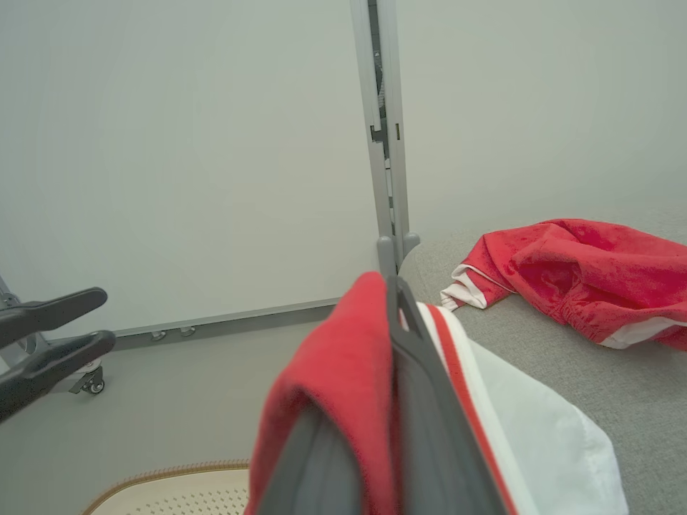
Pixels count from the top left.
Prompt: What's the depth of the spot at (468, 305) in this frame? I need it in mm.
Response: approx. 390 mm

Prompt: Check the photo: how much farther is the spot at (220, 341) than the spot at (663, 263)? I need it in mm.
Response: approx. 743 mm

Prompt: Measured from the camera, is the spot at (643, 445) farther than the spot at (592, 261)?
Response: no

